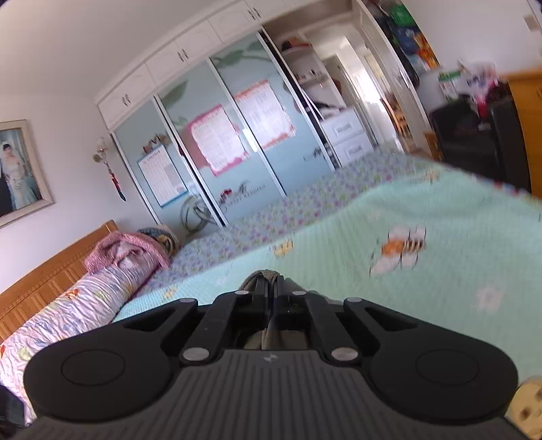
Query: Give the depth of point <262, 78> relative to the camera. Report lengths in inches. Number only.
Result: 85.4
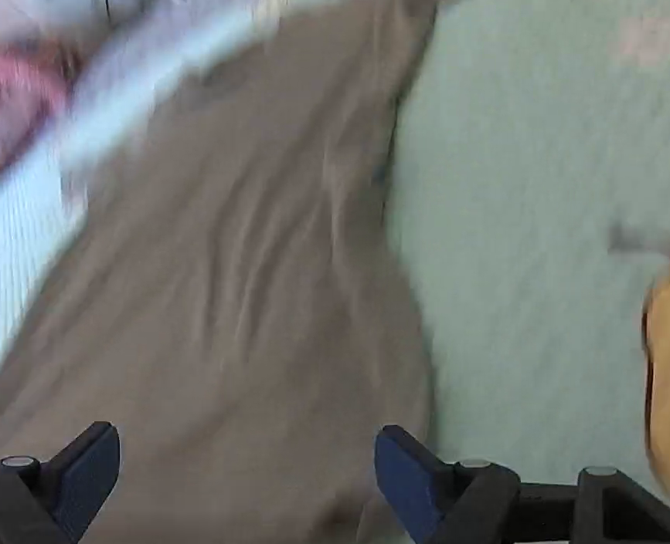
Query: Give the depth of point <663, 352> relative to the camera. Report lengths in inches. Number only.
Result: 7.3
